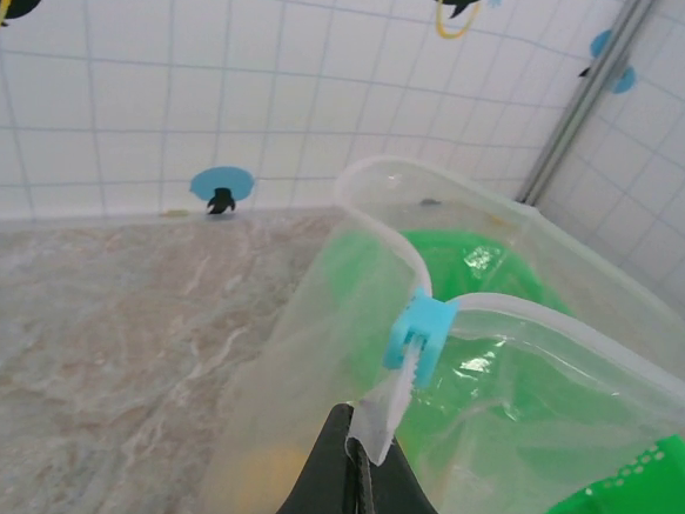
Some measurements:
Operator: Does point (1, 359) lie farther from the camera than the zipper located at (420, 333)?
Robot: Yes
